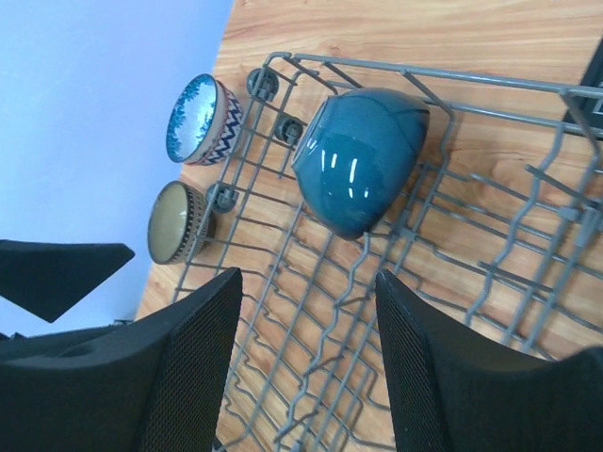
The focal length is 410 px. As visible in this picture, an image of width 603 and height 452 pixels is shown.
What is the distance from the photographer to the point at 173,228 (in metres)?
0.54

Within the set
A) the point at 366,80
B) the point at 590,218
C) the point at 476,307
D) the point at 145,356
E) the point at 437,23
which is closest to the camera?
the point at 145,356

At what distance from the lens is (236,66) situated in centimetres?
61.2

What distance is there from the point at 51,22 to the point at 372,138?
1.816 feet

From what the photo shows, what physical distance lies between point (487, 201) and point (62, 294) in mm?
311

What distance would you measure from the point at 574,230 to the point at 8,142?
69.2cm

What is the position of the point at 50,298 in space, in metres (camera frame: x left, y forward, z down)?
(0.172, 0.287, 0.049)

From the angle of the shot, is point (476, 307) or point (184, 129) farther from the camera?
point (184, 129)

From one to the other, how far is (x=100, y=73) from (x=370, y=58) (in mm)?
442

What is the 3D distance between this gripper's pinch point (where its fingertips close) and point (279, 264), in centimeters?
30.8

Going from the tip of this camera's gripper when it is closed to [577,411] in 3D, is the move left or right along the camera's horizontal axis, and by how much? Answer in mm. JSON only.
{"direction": "right", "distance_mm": 22}

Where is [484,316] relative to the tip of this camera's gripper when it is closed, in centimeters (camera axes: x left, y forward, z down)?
(-12.7, 12.8, 4.5)

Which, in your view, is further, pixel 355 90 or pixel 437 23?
pixel 437 23

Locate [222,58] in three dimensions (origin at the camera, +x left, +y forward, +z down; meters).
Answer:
(0.124, 0.652, -0.268)

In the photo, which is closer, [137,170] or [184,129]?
[184,129]

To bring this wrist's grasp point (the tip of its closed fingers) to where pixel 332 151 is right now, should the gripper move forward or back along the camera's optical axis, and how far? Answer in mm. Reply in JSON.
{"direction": "forward", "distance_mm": 128}

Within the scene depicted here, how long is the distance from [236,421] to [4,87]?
1.769 feet

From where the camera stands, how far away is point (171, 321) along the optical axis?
9.4cm

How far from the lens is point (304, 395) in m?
0.39

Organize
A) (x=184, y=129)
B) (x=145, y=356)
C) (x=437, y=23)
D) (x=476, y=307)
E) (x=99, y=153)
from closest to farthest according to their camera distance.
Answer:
(x=145, y=356) → (x=476, y=307) → (x=437, y=23) → (x=184, y=129) → (x=99, y=153)

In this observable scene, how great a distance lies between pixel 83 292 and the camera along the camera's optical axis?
0.29 meters

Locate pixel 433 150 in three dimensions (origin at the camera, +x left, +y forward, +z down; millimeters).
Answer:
(-112, 335, -64)

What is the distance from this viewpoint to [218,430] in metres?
0.48

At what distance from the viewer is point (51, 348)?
0.624 ft

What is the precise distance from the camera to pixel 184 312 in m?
0.10

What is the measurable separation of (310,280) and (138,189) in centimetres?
43.6

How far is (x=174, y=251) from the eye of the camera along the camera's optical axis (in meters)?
0.52
